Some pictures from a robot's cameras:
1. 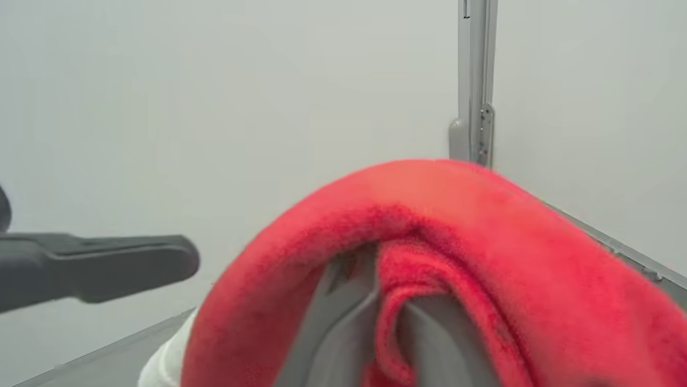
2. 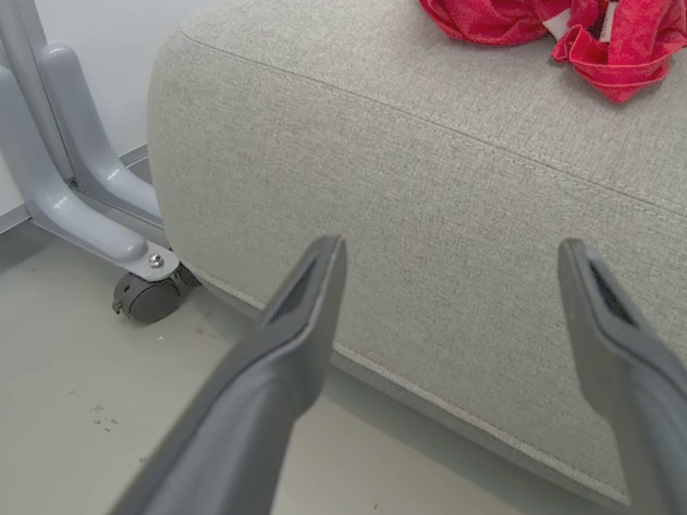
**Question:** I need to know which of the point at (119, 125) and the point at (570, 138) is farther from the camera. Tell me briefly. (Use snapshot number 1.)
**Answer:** The point at (570, 138) is the farther one.

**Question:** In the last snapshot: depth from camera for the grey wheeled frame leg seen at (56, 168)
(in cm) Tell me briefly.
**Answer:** Close to 70.9 cm.

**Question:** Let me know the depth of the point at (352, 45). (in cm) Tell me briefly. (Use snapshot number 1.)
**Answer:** 75.4 cm, roughly.

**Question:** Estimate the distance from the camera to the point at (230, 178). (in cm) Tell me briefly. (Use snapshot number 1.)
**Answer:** Around 73.2 cm.

